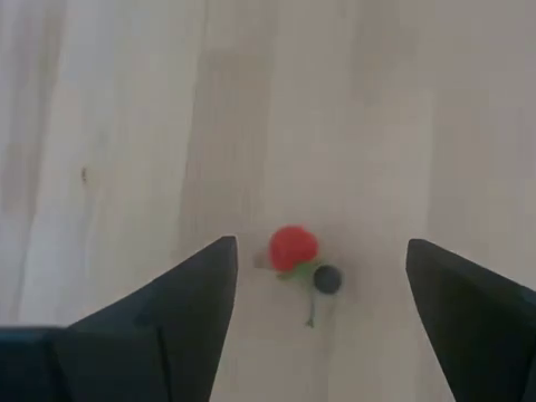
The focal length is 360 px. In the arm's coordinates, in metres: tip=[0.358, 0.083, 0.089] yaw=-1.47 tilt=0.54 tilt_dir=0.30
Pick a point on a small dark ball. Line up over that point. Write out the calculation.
Small dark ball: pixel (328, 275)
Spot straight below the gripper: (331, 260)
Error right in the image ≈ -0.001 m
Error up in the image ≈ -0.008 m
Image right, in the arm's axes = (cos(yaw), sin(yaw)) = (cos(-1.47), sin(-1.47)) = (0.101, -0.995)
Image up, in the arm's axes = (-sin(yaw), cos(yaw)) = (0.995, 0.101)
Move = error right × image right + error up × image up = -0.001 × (0.101, -0.995) + (-0.008) × (0.995, 0.101) = (-0.008, 0.000) m
New position = tip + move = (0.358, 0.083) + (-0.008, 0.000) = (0.350, 0.083) m
Length of the move = √((-0.008)² + 0.000²) = 0.008 m
Lined up already (within 0.02 m)? 0.008 < 0.02, so yes
